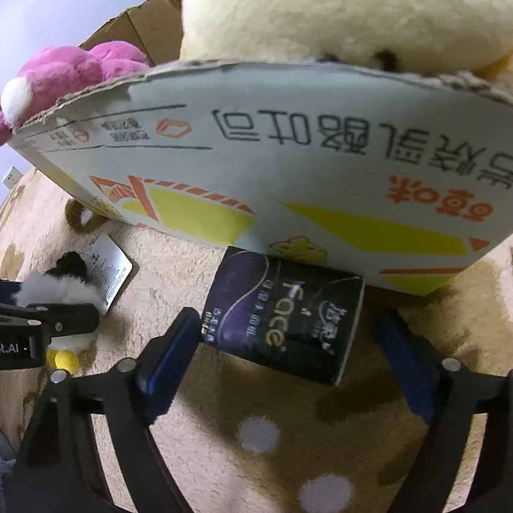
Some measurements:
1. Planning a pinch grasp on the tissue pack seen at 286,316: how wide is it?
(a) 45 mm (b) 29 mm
a
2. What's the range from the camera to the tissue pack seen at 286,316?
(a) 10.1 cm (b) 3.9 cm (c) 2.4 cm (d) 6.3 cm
a
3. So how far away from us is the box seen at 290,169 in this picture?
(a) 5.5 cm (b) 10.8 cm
a
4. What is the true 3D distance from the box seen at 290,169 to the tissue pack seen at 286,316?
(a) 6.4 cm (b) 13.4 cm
a
